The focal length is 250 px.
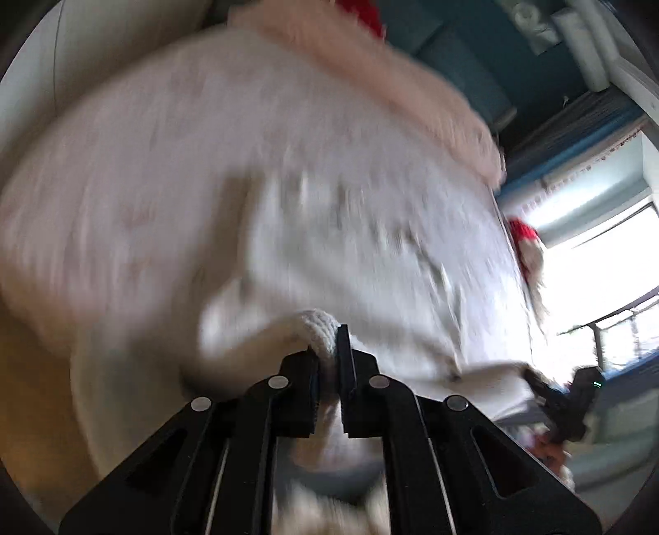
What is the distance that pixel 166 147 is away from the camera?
10.99 inches

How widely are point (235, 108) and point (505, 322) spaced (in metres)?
1.05

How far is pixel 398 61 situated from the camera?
2.680 feet

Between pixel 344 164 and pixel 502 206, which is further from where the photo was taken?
pixel 502 206

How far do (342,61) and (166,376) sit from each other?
1.02 m

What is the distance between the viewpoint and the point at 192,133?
31.2 cm

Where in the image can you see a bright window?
(597, 268)

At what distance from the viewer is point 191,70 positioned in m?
0.35

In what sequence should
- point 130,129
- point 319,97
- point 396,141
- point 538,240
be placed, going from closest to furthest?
point 130,129 < point 319,97 < point 396,141 < point 538,240

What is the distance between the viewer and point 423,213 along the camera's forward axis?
62.7 centimetres

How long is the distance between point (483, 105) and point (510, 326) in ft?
5.79

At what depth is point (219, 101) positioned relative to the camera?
365 millimetres

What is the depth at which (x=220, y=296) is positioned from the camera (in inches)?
10.28

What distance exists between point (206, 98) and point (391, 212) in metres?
0.45

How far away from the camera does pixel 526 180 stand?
163.1 centimetres

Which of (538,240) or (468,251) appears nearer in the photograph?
(468,251)

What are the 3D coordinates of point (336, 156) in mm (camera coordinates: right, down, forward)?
(18, -235, 493)

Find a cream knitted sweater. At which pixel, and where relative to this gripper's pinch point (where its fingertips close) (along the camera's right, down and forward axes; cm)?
(371, 247), offset (7.6, -7.3, 31.0)

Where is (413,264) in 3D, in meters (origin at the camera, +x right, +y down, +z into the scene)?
(0.175, -0.009, 0.500)
